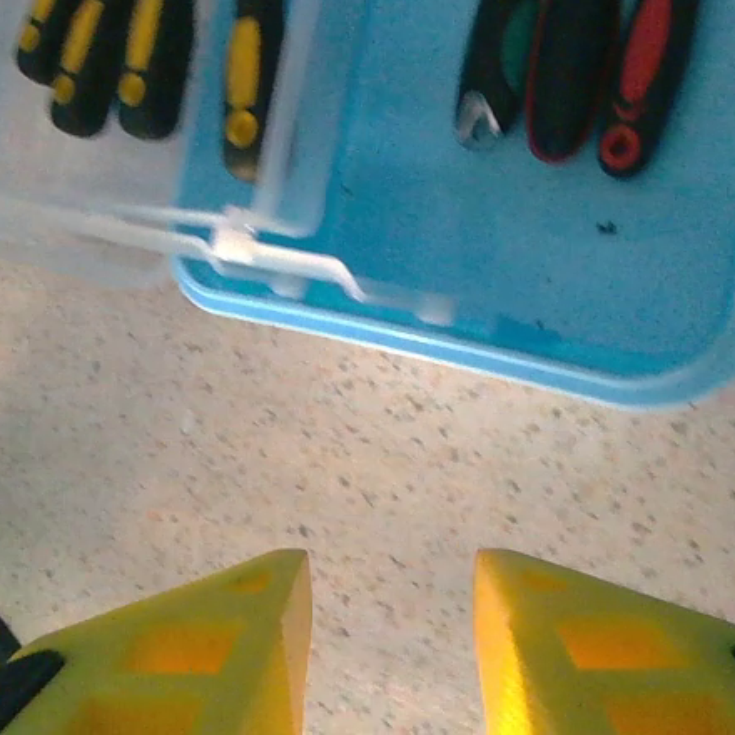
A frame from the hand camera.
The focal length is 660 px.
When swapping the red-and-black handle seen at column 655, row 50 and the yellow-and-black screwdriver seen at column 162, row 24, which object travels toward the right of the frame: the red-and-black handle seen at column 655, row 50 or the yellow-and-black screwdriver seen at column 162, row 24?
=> the yellow-and-black screwdriver
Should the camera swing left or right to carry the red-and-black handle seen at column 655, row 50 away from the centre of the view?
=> left
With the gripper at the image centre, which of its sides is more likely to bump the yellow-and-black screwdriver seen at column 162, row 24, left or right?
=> left
